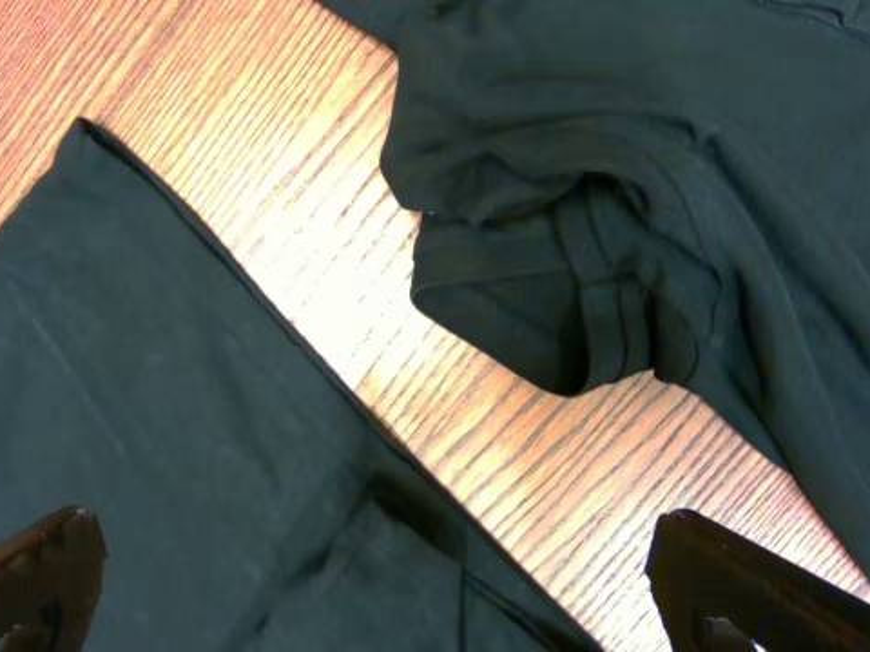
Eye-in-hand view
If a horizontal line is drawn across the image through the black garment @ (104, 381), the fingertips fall below it.
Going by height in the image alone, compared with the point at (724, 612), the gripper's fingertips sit higher.
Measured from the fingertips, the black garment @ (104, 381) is 20.7 cm away.
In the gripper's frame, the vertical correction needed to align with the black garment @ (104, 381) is 6.1 cm down.
